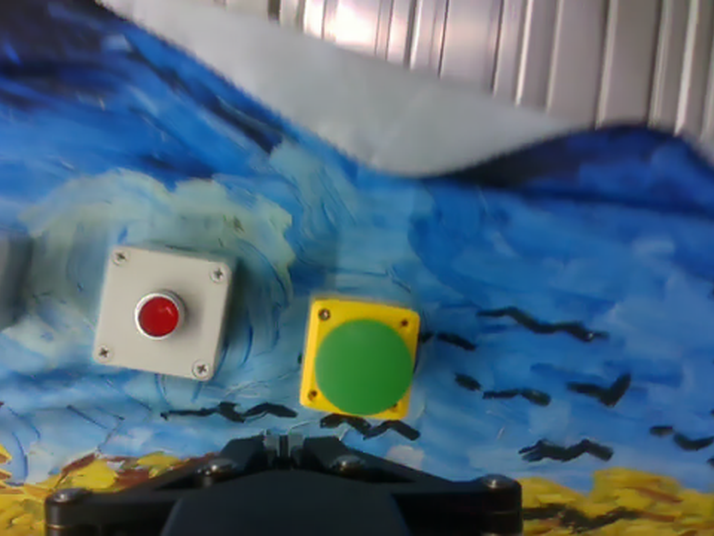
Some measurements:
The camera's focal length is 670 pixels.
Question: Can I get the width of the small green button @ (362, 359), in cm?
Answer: 5.8 cm.

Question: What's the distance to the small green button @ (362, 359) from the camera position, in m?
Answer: 0.402 m.

